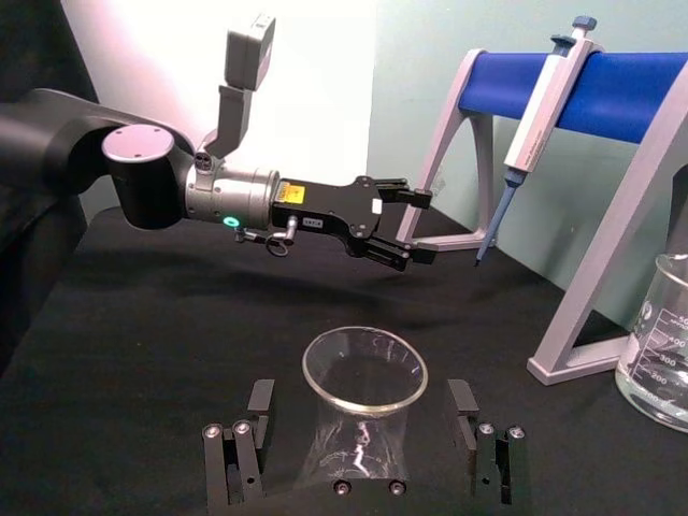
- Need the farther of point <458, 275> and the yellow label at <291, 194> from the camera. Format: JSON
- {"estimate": "point <458, 275>"}
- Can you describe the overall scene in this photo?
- A robot arm with a black two-fingered gripper reaches across a dark tabletop towards a pipette hanging on a stand with a blue crossbar. A clear glass vessel sits in front, near the jaws of the gripper at the bottom of the photo. Another glass container with printed markings is at the right edge.
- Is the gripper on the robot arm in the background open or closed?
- Open
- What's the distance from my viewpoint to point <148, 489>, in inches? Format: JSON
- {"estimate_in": 10.1}
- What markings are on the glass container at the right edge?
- It has a white printed measuring scale with lines and numbers.
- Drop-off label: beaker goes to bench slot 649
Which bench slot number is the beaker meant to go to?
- Slot 649
